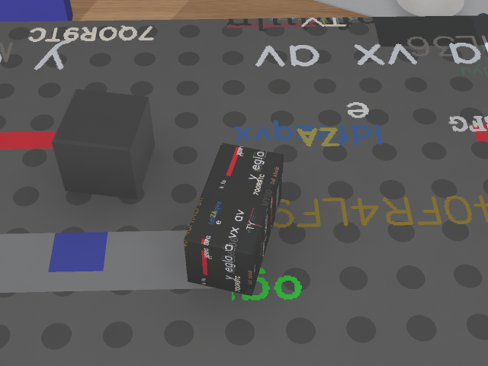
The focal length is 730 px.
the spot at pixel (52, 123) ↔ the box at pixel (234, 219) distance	16.4 cm.
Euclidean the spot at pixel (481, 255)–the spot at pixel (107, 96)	22.8 cm.
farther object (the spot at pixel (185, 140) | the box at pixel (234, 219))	The spot at pixel (185, 140).
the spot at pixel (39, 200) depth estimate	42.5 cm.
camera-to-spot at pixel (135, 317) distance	37.4 cm.
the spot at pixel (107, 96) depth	41.9 cm.
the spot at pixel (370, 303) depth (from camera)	38.0 cm.
